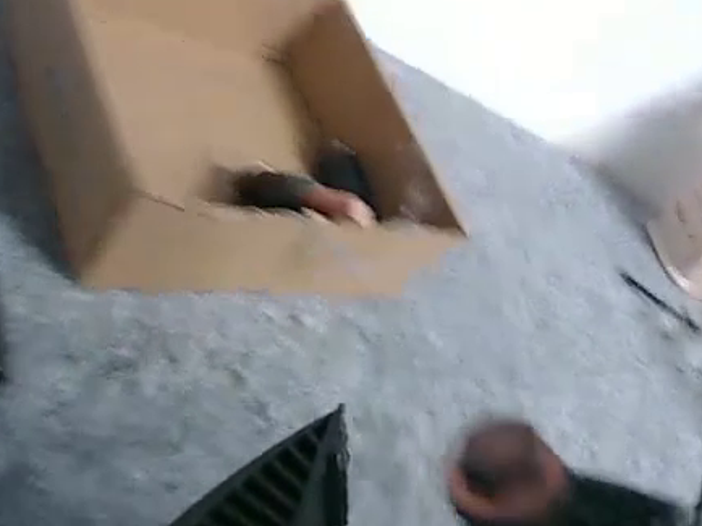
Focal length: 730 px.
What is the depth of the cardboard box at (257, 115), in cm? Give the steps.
True span ≈ 15.6 cm
Endpoints: (28, 115), (403, 115)
Apparent span = 403 - 28 = 375 px
Depth = focal length × true span / apparent span = 730 × 15.6 / 375 = 30.4 cm
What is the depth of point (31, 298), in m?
0.225
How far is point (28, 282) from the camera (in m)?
0.228
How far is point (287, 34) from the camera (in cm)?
37.5
